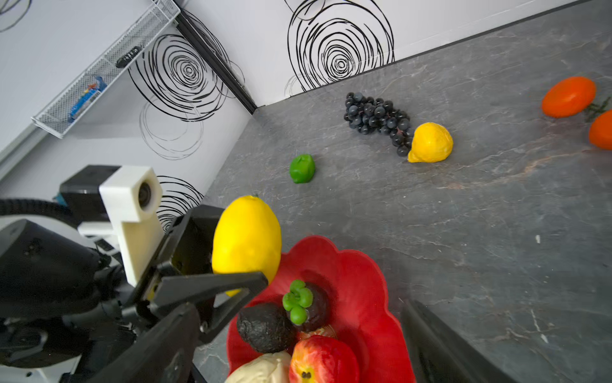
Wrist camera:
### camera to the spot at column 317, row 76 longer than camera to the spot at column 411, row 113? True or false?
True.

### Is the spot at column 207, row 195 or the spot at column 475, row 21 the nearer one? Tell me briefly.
I'd say the spot at column 475, row 21.

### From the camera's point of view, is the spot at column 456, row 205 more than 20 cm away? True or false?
True.

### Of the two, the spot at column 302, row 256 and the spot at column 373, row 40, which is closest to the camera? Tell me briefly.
The closer one is the spot at column 302, row 256.

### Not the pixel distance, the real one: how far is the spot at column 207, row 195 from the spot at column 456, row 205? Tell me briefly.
Roughly 67.8 cm in a straight line.

